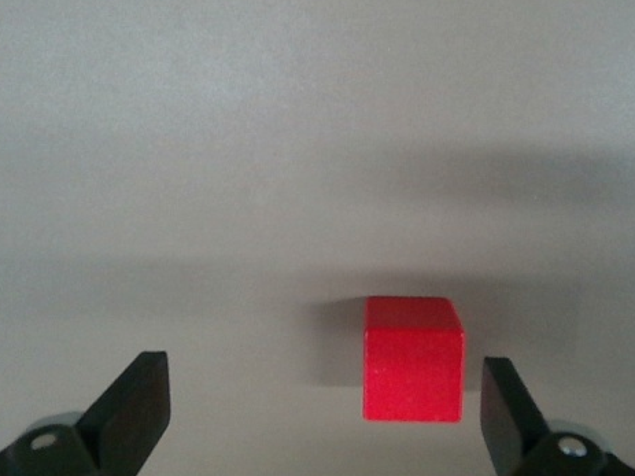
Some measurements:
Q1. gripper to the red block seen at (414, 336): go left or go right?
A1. right

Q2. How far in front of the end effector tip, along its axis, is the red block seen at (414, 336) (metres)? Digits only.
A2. 0.095

